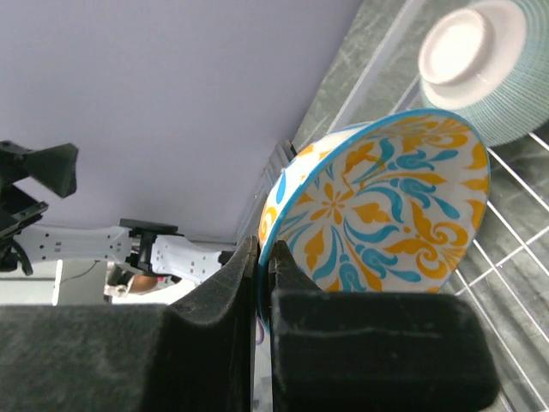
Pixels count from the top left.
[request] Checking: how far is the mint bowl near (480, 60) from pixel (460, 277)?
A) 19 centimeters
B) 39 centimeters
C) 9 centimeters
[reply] A
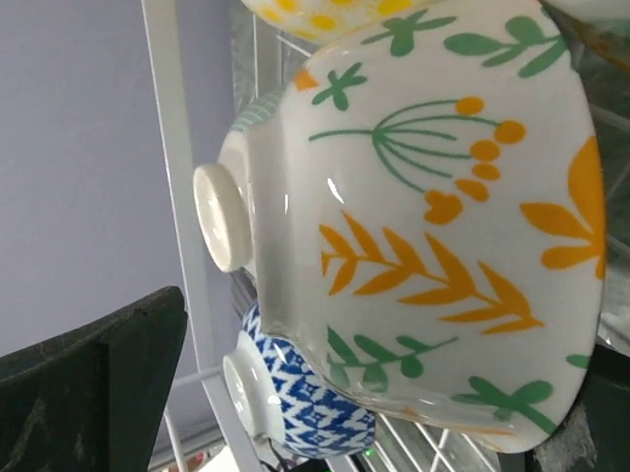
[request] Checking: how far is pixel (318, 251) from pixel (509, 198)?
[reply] 3 centimeters
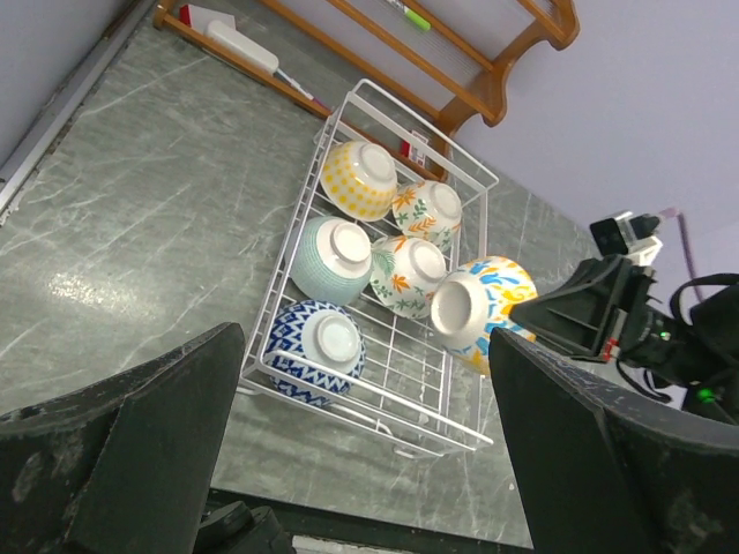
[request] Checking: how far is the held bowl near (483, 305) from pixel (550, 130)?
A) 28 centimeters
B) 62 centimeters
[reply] B
